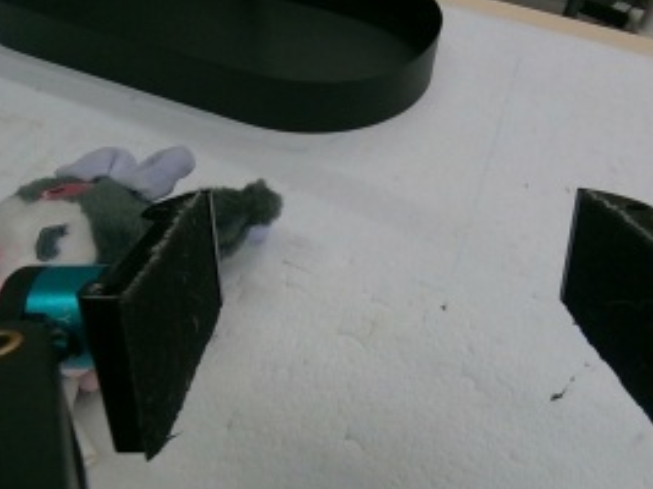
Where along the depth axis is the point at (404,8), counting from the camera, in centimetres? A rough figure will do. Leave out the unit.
34
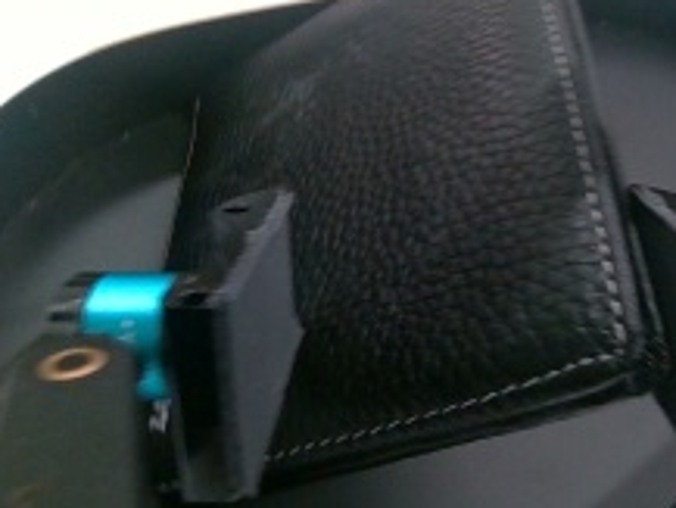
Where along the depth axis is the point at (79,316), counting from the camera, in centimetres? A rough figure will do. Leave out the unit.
8
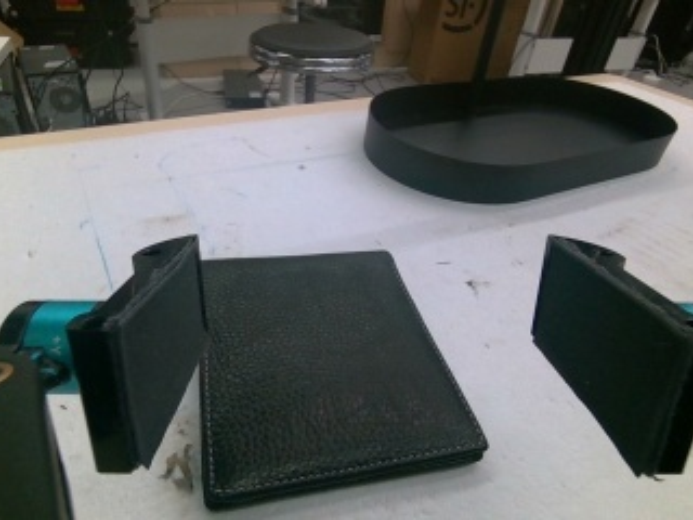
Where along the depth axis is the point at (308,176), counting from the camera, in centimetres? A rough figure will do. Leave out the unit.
34
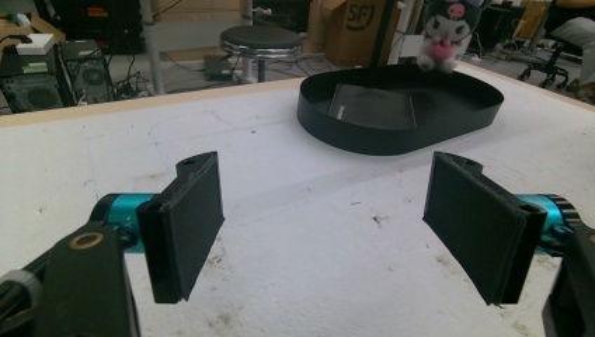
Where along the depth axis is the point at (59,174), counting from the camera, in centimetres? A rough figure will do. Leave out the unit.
24
